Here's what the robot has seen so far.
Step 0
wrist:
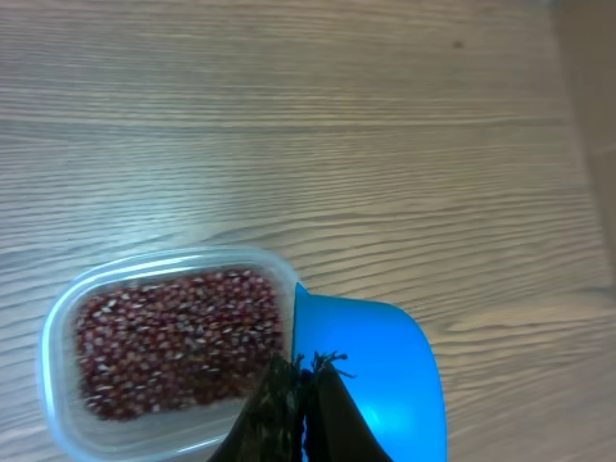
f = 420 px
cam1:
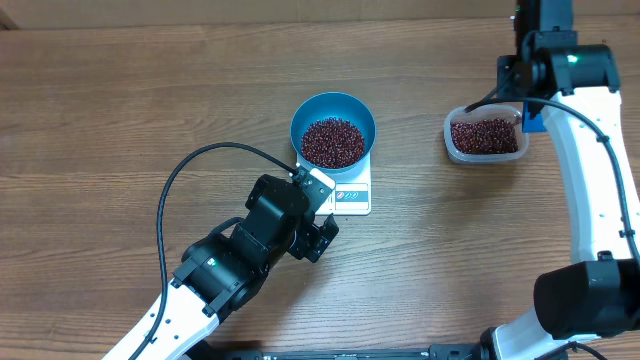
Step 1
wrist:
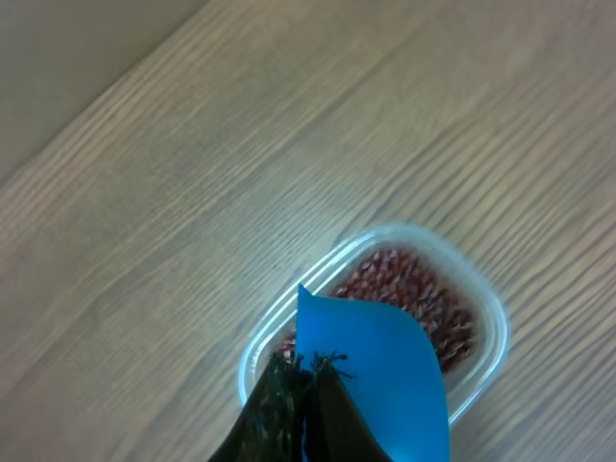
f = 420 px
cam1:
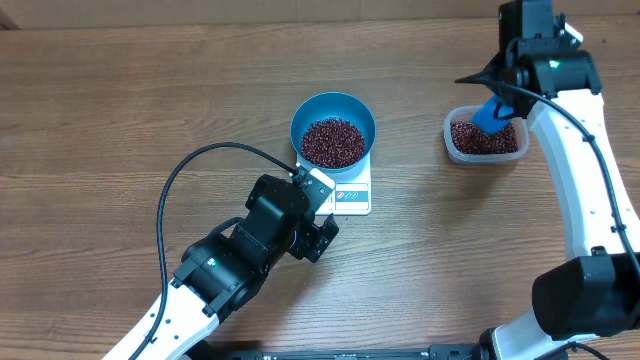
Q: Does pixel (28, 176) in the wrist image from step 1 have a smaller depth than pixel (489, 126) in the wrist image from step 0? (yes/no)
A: Yes
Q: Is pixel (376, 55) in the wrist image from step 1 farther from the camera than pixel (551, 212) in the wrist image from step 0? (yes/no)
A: No
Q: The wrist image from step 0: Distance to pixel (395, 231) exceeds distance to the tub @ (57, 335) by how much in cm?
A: About 16.7 cm
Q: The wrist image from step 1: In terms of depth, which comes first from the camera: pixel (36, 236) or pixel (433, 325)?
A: Pixel (433, 325)
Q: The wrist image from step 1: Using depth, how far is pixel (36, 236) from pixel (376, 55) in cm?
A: About 34.5 cm
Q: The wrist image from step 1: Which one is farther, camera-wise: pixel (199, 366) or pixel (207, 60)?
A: Pixel (207, 60)
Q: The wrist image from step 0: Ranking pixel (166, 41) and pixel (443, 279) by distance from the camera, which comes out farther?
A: Pixel (443, 279)
